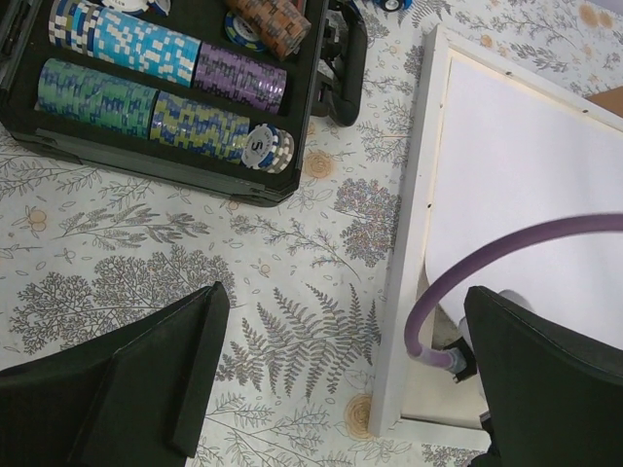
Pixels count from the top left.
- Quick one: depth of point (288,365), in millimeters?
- 362 mm
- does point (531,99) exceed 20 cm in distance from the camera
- Yes
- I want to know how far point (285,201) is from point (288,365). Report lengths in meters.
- 0.140 m
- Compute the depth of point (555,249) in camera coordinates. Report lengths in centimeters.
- 46.5 cm
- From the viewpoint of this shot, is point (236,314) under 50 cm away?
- Yes
